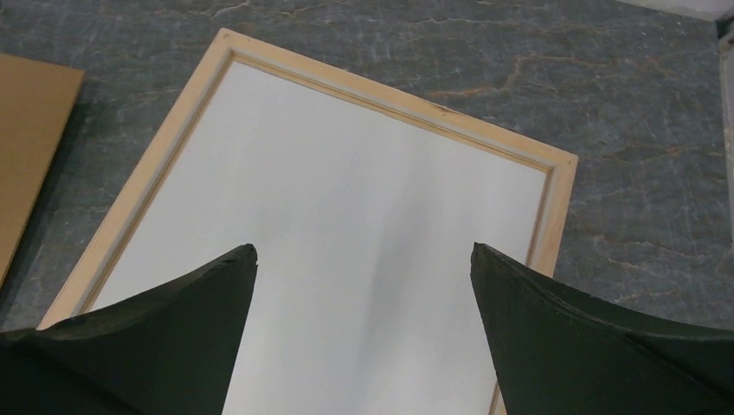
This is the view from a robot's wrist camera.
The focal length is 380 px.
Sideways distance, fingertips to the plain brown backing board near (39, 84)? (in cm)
left 26.4

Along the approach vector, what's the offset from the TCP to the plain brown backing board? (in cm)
18.8

